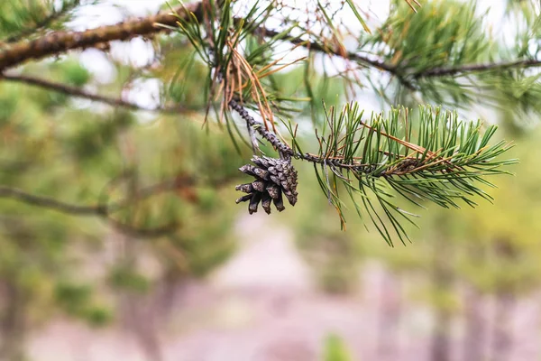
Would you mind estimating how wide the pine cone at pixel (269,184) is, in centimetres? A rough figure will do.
Approx. 4 cm
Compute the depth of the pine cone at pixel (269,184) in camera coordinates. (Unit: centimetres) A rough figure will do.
Approx. 35 cm
